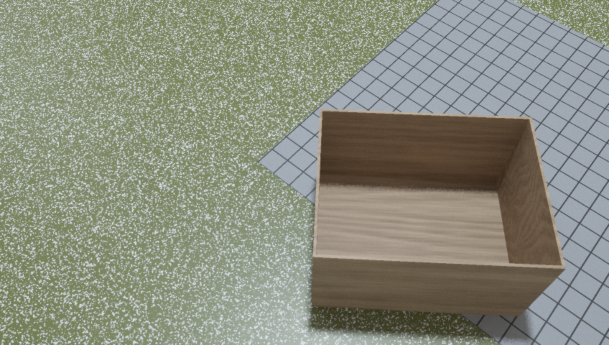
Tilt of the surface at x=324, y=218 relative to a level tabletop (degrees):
0
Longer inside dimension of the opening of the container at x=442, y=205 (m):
0.147
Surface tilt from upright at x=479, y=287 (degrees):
0
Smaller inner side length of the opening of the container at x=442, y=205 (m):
0.113
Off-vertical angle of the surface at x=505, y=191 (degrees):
0
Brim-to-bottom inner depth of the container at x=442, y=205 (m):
0.083
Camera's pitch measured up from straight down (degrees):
34
